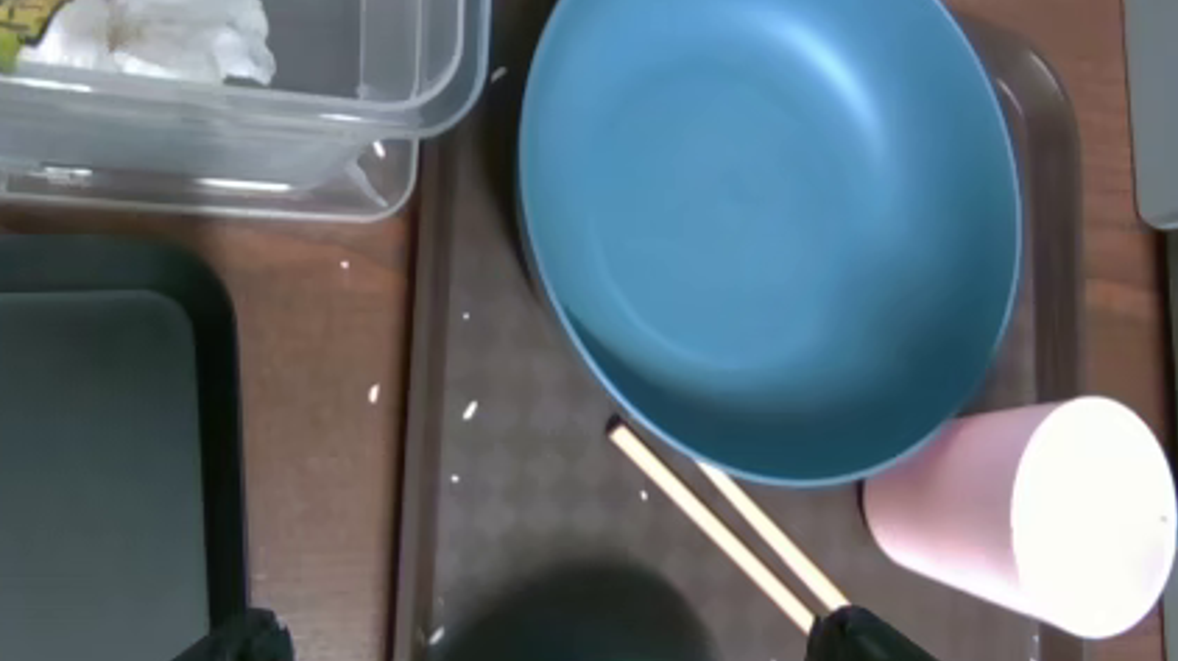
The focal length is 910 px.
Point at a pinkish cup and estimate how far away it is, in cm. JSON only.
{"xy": [1025, 511], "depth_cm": 28.5}
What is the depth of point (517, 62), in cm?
32.6
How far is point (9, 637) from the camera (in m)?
0.253
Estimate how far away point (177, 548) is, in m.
0.272
